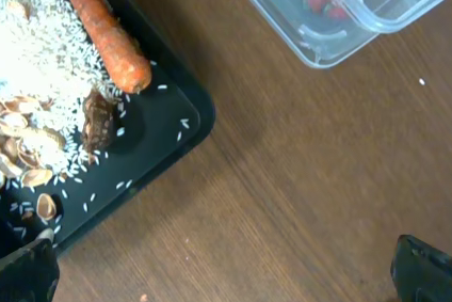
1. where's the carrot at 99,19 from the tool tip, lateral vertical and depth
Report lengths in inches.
3.8 in left, then 1.4 in up, then 7.8 in forward
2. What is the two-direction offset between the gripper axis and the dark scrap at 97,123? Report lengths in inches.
3.8 in left, then 1.3 in down
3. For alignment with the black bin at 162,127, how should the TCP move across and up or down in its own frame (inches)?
2.1 in left, then 1.8 in down
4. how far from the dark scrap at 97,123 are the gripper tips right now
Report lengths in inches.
7.6 in
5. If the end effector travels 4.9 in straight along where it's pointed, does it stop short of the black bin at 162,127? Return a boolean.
true
